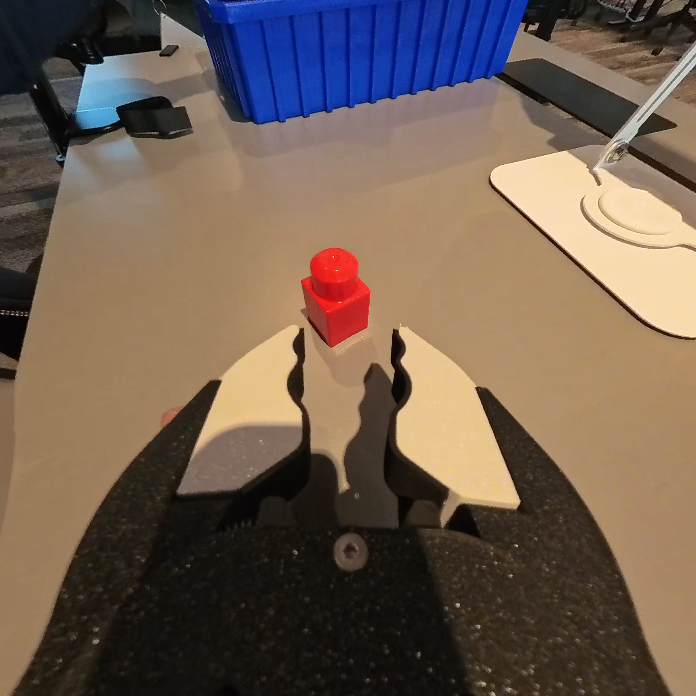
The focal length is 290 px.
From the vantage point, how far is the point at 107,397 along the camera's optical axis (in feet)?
0.589

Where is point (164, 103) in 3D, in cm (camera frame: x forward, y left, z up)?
(35.7, 22.4, 29.8)

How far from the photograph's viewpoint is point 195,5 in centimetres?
37.3

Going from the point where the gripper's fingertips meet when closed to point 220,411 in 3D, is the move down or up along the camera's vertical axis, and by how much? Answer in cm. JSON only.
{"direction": "down", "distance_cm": 2.6}

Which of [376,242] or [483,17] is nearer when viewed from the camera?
[376,242]

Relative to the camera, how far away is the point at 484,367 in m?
0.190

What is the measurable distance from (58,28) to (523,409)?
0.542 metres

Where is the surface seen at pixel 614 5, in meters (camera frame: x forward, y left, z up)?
(3.155, -2.880, 3.699)

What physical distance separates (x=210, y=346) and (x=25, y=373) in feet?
0.381

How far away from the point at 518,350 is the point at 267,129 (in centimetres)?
37.9

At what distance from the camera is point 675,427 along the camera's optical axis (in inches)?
6.63

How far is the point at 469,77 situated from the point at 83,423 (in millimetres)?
600

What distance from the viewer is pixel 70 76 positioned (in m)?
2.397

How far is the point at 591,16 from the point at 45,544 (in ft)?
18.442

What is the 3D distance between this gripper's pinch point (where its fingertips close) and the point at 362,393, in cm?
5.2

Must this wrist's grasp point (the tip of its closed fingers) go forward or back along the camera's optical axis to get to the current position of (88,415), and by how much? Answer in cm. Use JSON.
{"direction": "forward", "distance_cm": 2.9}

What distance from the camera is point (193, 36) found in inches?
22.17

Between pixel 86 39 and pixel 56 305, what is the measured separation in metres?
0.357

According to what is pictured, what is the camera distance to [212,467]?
67 mm

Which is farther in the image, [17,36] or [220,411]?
[17,36]

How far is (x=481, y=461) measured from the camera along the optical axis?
0.232 feet

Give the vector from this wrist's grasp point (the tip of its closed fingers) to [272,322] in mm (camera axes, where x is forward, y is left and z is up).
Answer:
(65, 55, 10)

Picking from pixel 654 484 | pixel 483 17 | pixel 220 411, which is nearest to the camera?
pixel 220 411

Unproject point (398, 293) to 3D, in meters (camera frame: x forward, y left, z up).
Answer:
(0.222, -0.038, 0.041)

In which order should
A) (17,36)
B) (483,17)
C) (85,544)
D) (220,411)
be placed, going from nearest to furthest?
(85,544)
(220,411)
(17,36)
(483,17)

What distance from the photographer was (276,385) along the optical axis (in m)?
0.091

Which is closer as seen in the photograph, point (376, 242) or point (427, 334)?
point (427, 334)
